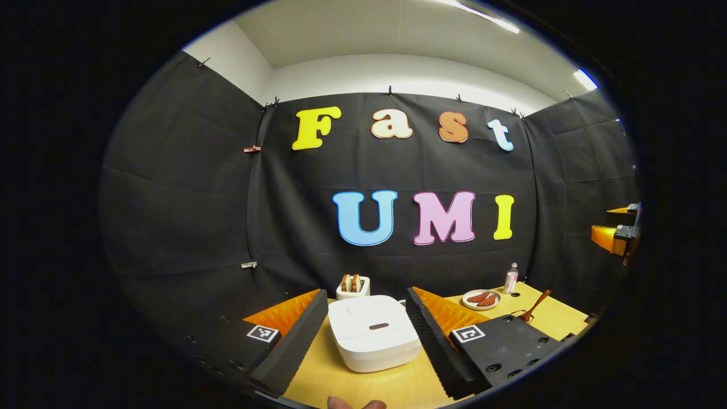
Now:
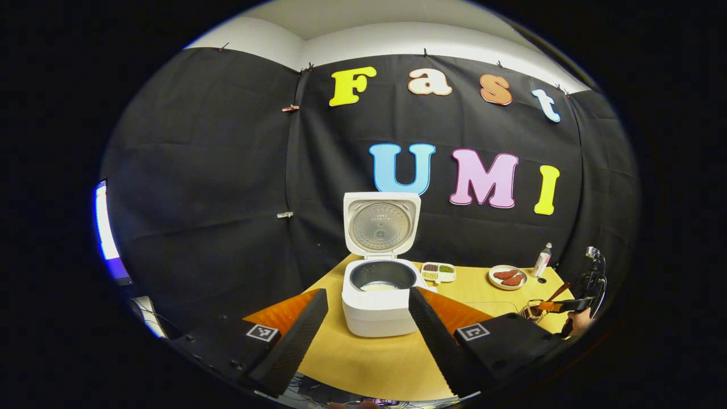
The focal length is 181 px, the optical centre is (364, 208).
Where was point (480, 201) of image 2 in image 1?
[443, 239]
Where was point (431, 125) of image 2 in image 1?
[393, 170]
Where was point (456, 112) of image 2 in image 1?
[416, 155]
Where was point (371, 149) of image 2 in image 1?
[335, 197]
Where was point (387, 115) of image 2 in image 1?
[350, 161]
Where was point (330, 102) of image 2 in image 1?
[294, 145]
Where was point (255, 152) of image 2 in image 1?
[217, 196]
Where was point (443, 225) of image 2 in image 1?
[409, 266]
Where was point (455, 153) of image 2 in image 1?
[416, 197]
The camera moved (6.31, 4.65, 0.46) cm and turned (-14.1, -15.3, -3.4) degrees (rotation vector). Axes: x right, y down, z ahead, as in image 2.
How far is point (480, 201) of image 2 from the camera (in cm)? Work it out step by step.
Match in image 1: (443, 239)
Lens distortion: too large to triangulate
Depth ≈ 73.2 cm
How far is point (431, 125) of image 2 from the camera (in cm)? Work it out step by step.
Match in image 1: (393, 170)
Lens distortion: too large to triangulate
Depth ≈ 75.7 cm
